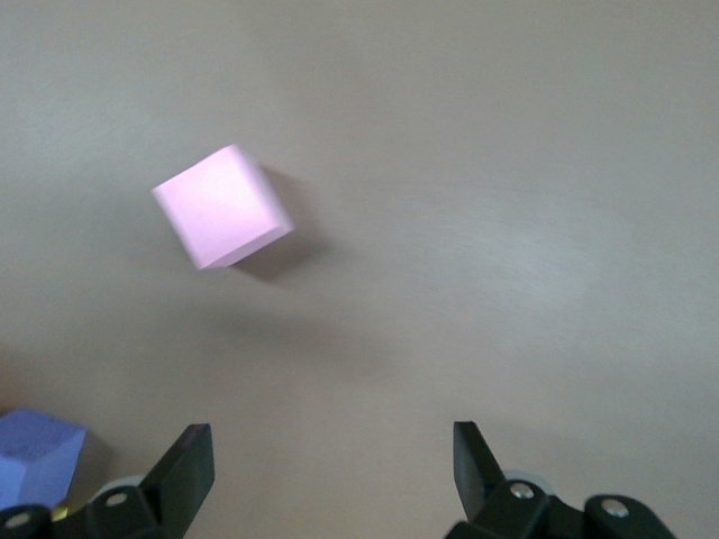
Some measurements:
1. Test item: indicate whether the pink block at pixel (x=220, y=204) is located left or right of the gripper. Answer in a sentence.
The pink block at pixel (x=220, y=204) is positioned to the gripper's left.
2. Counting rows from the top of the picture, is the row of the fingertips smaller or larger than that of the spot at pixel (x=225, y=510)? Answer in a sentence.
The row number is smaller for the fingertips.
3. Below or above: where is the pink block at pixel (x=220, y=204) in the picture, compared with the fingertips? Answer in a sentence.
In the picture, the pink block at pixel (x=220, y=204) is above the fingertips.
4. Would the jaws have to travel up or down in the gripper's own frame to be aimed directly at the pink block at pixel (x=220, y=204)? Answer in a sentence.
For pointing at the pink block at pixel (x=220, y=204), the required vertical shift in the tool frame is up.
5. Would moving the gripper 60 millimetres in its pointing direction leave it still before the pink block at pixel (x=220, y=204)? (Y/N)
Y
